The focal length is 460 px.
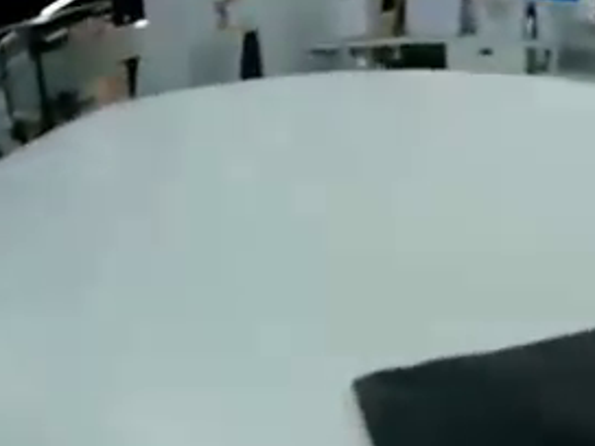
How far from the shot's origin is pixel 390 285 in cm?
25.4

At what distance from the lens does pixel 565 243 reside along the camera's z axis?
0.262 metres

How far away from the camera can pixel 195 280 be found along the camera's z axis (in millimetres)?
301

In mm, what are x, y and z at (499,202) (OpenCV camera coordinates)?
(151, -19, 329)

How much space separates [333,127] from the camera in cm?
59.6

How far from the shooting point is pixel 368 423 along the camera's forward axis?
0.169m

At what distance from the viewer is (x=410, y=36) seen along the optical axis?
2.255m

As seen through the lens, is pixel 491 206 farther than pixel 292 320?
Yes

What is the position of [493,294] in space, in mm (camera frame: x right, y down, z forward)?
(103, 37, 229)

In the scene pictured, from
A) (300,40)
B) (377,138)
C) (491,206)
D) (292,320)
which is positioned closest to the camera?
(292,320)

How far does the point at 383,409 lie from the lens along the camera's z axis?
0.567 ft

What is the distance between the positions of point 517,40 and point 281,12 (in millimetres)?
1383

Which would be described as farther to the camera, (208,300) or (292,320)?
(208,300)

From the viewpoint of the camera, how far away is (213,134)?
68.8cm

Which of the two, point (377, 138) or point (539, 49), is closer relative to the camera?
point (377, 138)

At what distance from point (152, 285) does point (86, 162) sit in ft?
1.787

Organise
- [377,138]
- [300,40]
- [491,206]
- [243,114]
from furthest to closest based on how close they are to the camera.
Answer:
[300,40], [243,114], [377,138], [491,206]

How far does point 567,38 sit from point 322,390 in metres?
2.263

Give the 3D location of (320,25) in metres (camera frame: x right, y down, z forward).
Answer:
(0.067, -1.301, 2.890)

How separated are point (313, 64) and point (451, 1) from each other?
99.8 cm

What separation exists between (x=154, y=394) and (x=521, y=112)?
1.897 feet

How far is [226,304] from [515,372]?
164 millimetres

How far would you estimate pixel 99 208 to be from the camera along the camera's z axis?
49.5 cm
